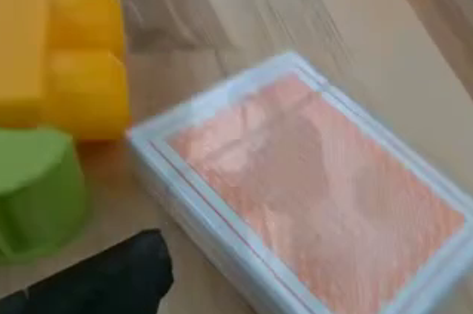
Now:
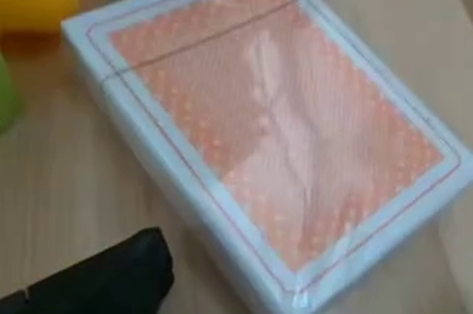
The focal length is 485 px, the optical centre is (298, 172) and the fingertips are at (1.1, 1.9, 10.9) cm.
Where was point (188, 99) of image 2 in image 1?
[242, 190]
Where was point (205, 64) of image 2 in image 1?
[251, 157]
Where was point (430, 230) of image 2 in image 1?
[464, 287]
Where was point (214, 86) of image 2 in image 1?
[261, 176]
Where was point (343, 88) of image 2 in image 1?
[370, 166]
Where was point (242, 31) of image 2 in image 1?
[278, 125]
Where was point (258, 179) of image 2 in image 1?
[312, 256]
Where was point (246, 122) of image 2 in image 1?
[294, 205]
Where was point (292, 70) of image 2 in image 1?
[324, 154]
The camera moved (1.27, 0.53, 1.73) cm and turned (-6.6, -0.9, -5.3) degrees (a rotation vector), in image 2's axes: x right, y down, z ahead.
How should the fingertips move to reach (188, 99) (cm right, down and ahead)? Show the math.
Match in image 1: (242, 190)
Lens distortion: small
Corrected for the turn = (242, 190) rotated by (6.6, 0.9, 5.3) degrees = (251, 129)
Shift in x = 251 - 188 = 63 px
Pixels from centre = 251 - 298 = -47 px
Depth = (focal length * move right - pixels from centre * move ahead) / shift = (485 * 1.27 - (-47) * 1.73) / 63 = (615.95 - (-81.31)) / 63 = 697.26 / 63 = 11.1 cm
Right of the camera = (x - centre x) * depth / focal length = (188 - 298) * 11.1 / 485 = -2.5 cm
Down from the camera = (y - centre y) * depth / focal length = (99 - 172) * 11.1 / 485 = -1.7 cm
Offset = (right, down, depth) - fingertips = (-2.5, -1.7, 11.1) - (1.1, 1.9, 10.9) = (-3.6, -3.6, 0.2) cm
Would closing now pinch that exact spot? no
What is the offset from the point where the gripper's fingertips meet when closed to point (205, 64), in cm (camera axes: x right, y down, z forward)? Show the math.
Match in image 1: (251, 157)
Lens distortion: small
Corrected for the turn = (251, 157) rotated by (6.6, 0.9, 5.3) degrees = (262, 97)
Shift in x = 262 - 205 = 57 px
Pixels from centre = 262 - 298 = -36 px
Depth = (focal length * move right - pixels from centre * move ahead) / shift = (485 * 1.27 - (-36) * 1.73) / 57 = (615.95 - (-62.28)) / 57 = 678.23 / 57 = 11.9 cm
Right of the camera = (x - centre x) * depth / focal length = (205 - 298) * 11.9 / 485 = -2.3 cm
Down from the camera = (y - centre y) * depth / focal length = (64 - 172) * 11.9 / 485 = -2.6 cm
Offset = (right, down, depth) - fingertips = (-2.3, -2.6, 11.9) - (1.1, 1.9, 10.9) = (-3.4, -4.5, 1.0) cm
Would closing now pinch that exact spot? no
